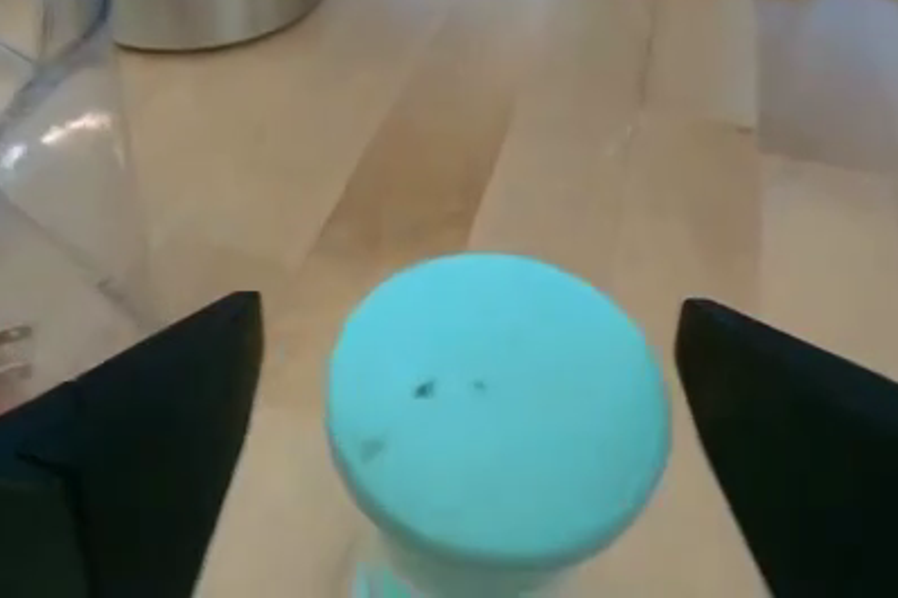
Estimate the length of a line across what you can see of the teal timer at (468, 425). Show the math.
Real size ≈ 4.1 cm
Edge pixels: (328, 425), (668, 425)
Size in the image = 668 - 328 = 340 px
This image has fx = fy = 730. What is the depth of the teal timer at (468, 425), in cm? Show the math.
Distance = focal length × real size / size in the image = 730 × 4.1 / 340 = 8.8 cm
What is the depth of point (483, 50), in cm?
32.7
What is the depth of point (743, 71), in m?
0.32
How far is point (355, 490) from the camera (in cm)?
8.5
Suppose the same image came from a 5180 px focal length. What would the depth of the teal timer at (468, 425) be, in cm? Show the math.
Distance = focal length × real size / size in the image = 5180 × 4.1 / 340 = 62.5 cm
